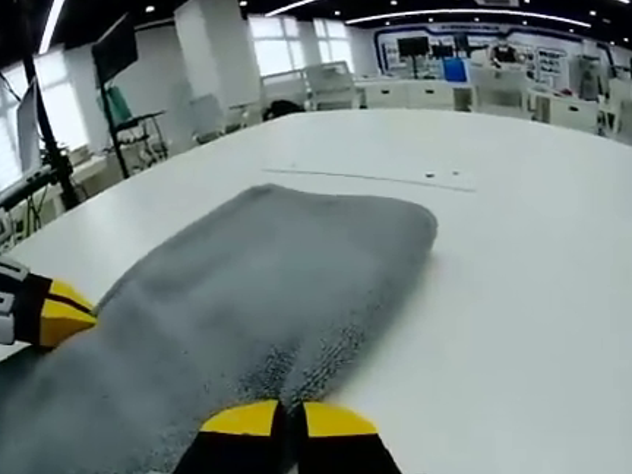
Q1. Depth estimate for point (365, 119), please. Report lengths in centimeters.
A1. Somewhere near 75.0 cm.

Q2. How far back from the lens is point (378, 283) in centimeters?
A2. Looks like 15.8 cm.

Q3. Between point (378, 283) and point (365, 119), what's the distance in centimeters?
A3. Roughly 68.3 cm.

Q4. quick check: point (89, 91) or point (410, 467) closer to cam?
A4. It looks like point (410, 467) is nearer.

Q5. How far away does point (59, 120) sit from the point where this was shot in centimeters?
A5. That's 321.7 cm.

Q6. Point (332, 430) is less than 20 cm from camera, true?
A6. Yes.

